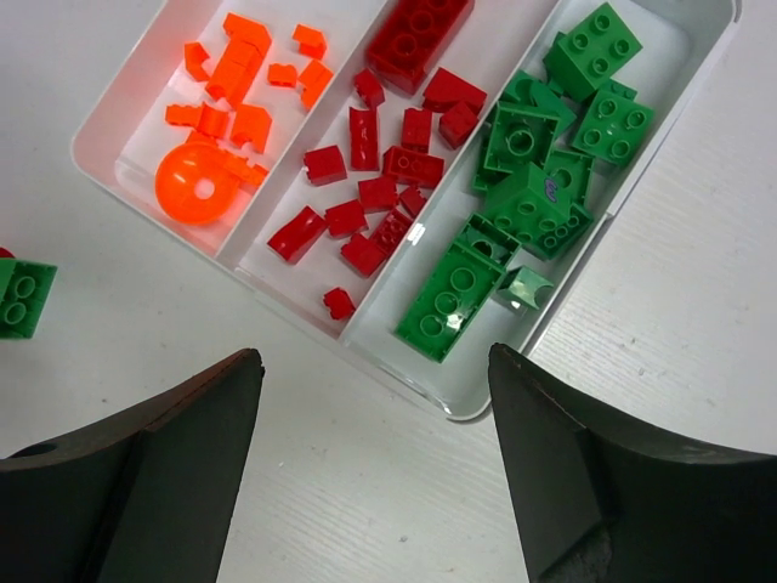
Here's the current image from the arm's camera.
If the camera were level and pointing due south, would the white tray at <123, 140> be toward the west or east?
east

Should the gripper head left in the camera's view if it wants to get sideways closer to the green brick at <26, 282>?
yes

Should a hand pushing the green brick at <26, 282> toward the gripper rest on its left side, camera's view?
yes

